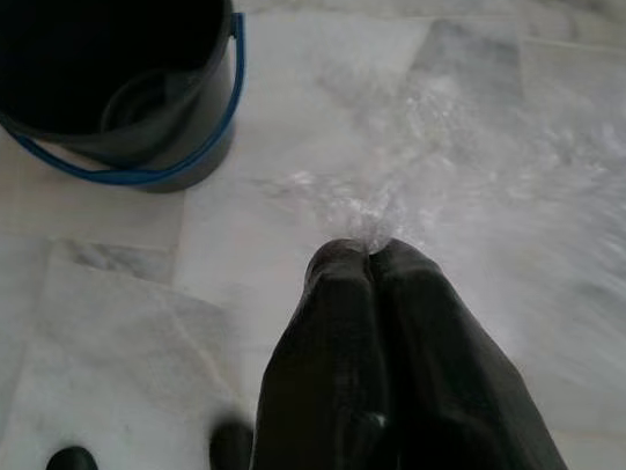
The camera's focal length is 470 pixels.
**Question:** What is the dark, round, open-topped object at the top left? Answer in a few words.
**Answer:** A bucket

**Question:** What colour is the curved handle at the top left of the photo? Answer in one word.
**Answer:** Blue

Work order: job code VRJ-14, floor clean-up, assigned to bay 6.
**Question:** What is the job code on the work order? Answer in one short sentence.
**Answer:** The job code is VRJ-14.

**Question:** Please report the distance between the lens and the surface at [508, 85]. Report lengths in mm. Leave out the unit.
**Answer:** 768

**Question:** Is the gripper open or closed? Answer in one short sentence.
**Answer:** The gripper is closed, with its fingertips together.

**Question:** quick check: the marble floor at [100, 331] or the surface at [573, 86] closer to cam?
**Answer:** marble floor at [100, 331]

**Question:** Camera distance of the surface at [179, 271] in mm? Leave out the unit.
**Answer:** 692

